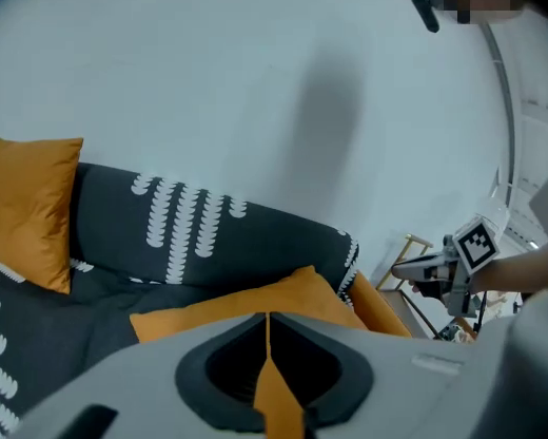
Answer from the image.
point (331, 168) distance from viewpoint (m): 0.478
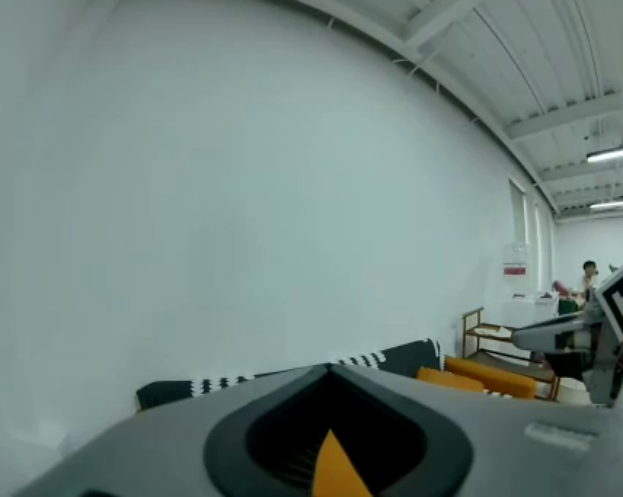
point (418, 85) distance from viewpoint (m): 1.478
